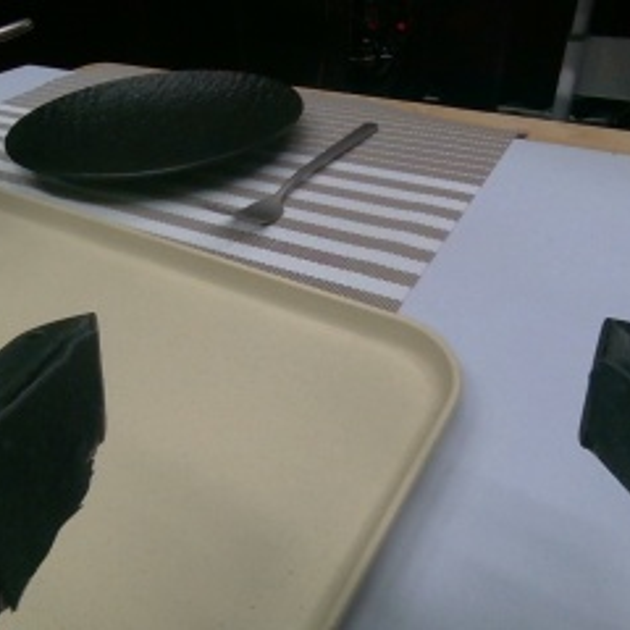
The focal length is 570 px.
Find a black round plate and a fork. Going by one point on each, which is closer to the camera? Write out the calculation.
Black round plate: at (161, 124), depth: about 42.9 cm
Fork: at (263, 211), depth: about 32.7 cm
Comparison: 32.7 < 42.9
Closer to the camera: fork
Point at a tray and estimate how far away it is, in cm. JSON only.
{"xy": [284, 389], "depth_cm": 21.5}
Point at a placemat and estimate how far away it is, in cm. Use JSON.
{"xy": [353, 242], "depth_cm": 29.8}
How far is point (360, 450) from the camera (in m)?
0.191
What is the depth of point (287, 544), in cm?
16.7
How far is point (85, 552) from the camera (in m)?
0.169
